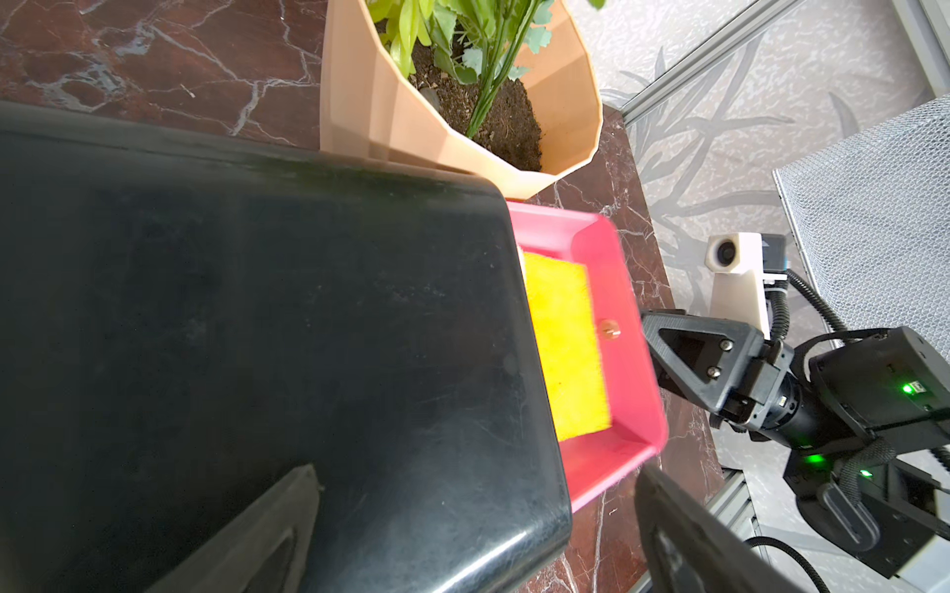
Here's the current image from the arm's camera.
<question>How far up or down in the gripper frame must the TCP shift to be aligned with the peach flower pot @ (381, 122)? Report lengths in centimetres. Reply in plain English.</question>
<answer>Shift 8.5 centimeters up to line up.</answer>
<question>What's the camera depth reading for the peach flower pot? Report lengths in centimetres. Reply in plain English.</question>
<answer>Close to 18.9 centimeters.</answer>
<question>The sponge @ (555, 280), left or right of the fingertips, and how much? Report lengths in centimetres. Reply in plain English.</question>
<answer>It's 6.8 centimeters to the right.</answer>
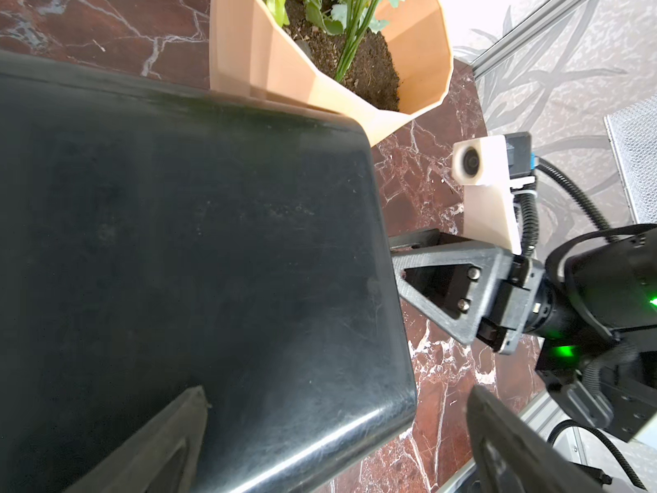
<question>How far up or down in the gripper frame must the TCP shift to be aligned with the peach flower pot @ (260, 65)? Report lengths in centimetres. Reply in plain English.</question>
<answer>Shift 10.5 centimeters up to line up.</answer>
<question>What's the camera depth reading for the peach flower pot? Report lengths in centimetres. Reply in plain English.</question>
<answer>Close to 18.2 centimeters.</answer>
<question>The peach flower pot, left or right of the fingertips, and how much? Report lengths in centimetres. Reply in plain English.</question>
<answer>It's 4.8 centimeters to the left.</answer>
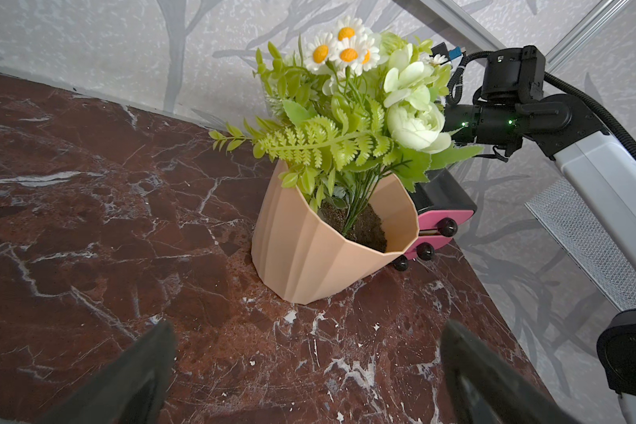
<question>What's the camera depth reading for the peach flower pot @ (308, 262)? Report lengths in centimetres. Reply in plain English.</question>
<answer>Close to 30.2 centimeters.</answer>
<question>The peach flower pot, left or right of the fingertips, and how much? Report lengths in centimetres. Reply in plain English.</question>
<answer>It's 0.4 centimeters to the right.</answer>
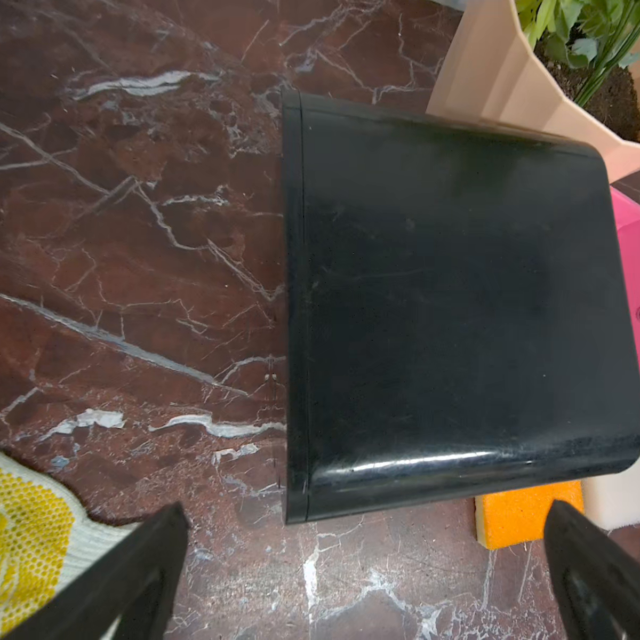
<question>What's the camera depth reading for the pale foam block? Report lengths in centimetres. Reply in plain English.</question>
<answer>Close to 37.2 centimeters.</answer>
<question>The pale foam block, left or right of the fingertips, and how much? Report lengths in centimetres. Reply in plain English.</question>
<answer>It's 28.2 centimeters to the right.</answer>
